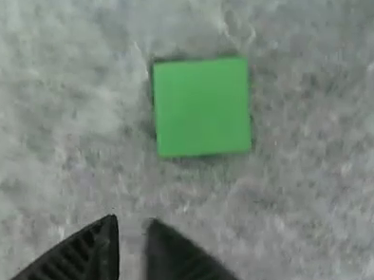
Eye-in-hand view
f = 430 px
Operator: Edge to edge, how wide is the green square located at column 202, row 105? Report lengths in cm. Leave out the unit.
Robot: 3.7
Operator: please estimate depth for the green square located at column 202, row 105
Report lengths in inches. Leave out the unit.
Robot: 6.4
